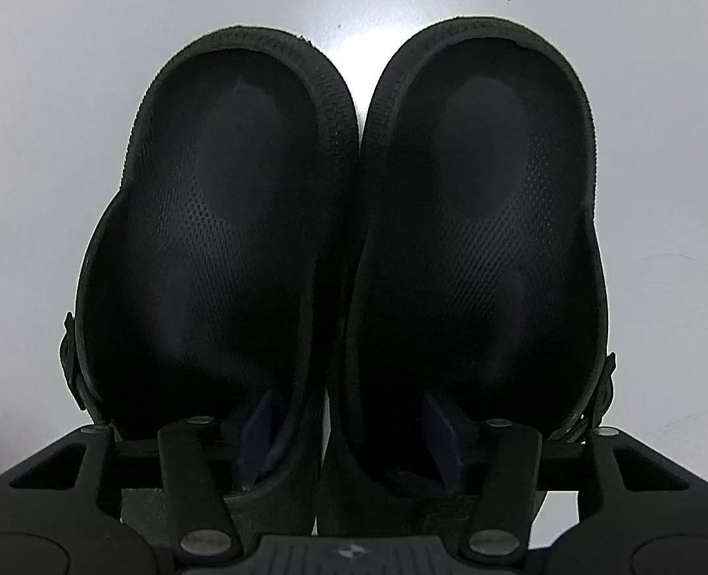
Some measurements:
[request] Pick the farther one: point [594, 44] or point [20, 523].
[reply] point [594, 44]
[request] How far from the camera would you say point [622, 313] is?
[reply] 263 mm
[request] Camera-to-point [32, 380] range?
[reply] 293 mm
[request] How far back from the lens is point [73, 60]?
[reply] 229 mm
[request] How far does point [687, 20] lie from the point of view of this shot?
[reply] 203 mm
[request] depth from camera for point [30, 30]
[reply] 222 mm
